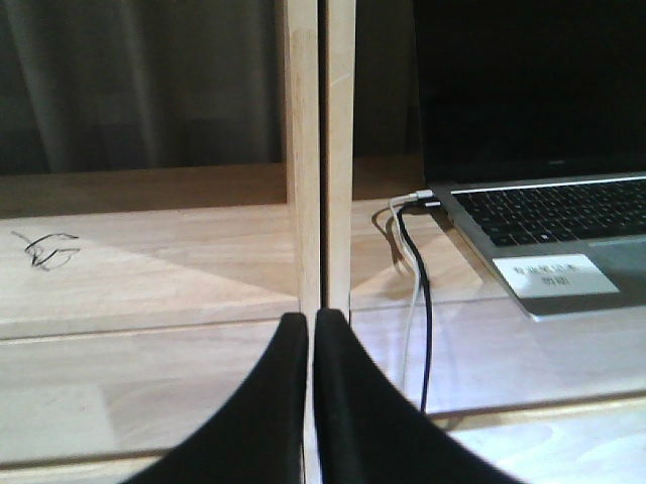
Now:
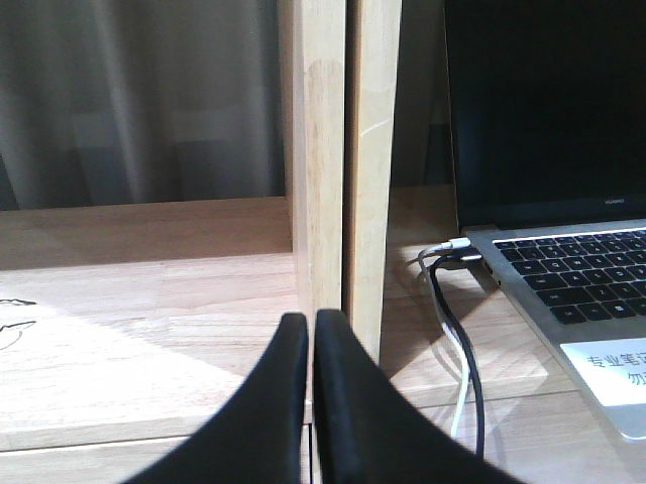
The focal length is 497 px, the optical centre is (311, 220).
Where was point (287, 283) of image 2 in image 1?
[281, 224]
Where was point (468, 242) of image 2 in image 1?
[431, 193]
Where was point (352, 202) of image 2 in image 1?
[326, 137]
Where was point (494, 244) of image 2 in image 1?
[451, 194]
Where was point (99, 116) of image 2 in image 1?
[120, 95]
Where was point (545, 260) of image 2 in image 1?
[492, 205]
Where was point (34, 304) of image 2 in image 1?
[77, 237]
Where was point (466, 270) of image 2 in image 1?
[429, 215]
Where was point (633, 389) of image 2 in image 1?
[544, 287]
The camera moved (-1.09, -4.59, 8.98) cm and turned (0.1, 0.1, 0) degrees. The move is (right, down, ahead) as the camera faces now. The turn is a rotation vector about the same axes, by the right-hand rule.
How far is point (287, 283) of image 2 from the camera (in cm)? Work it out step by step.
Match in image 1: (281, 224)
Lens distortion: small
With the camera's turn undone = (281, 224) rotated by (-0.1, -0.1, 0) degrees = (280, 225)
Shift in y = 225 - 283 = -58 px
Pixels from centre = 225 - 220 = 5 px
Depth = (focal length * move down - pixels from centre * move ahead) / shift = (497 * (-4.59) - 5 * 8.98) / (-58) = (-2281.23 - 44.9) / (-58) = -2326.13 / (-58) = 40.1 cm
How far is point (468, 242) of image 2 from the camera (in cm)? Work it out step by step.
Match in image 1: (431, 193)
Lens distortion: small
With the camera's turn undone = (431, 193) rotated by (-0.1, -0.1, 0) degrees = (430, 194)
Shift in y = 194 - 242 = -48 px
Pixels from centre = 194 - 220 = -26 px
Depth = (focal length * move down - pixels from centre * move ahead) / shift = (497 * (-4.59) - (-26) * 8.98) / (-48) = (-2281.23 - (-233.48)) / (-48) = -2047.75 / (-48) = 42.7 cm
